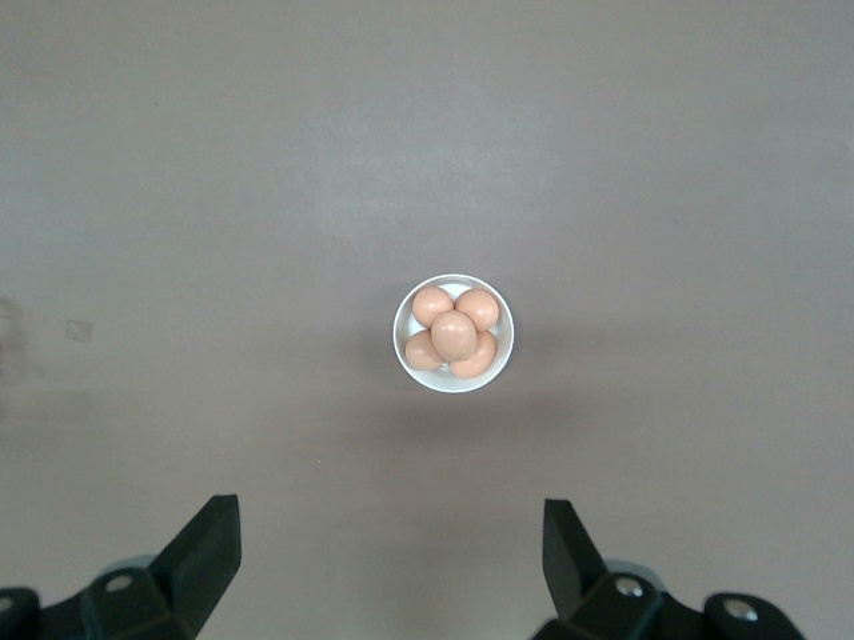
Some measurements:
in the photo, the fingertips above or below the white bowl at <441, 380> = Below.
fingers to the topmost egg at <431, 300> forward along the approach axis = 34.8 cm.
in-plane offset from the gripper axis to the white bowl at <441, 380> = Right: 2.5 cm / down: 4.2 cm.
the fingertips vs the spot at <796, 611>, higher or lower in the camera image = Higher.
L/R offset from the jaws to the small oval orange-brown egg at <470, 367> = Right: 5.4 cm.
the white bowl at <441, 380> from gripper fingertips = 36.5 cm.
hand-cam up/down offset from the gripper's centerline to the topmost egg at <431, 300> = Up: 4.1 cm.
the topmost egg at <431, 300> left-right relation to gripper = Right.
